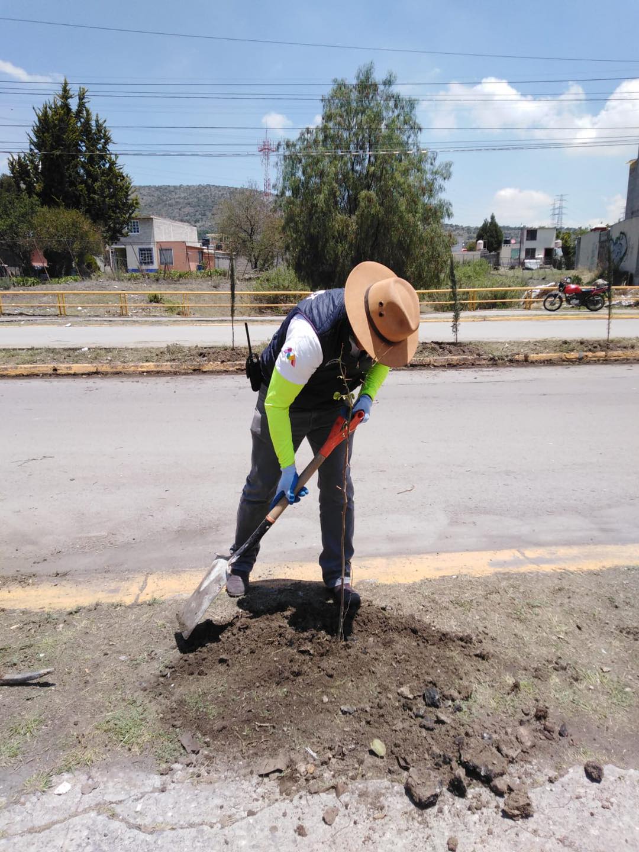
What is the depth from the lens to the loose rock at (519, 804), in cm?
185.6
